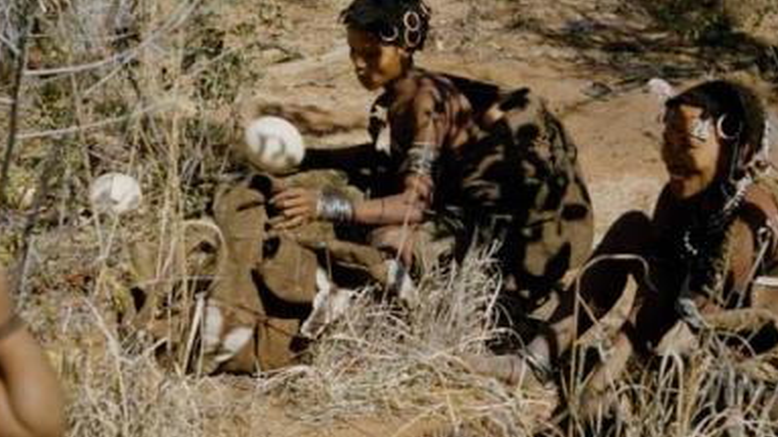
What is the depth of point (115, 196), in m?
3.48
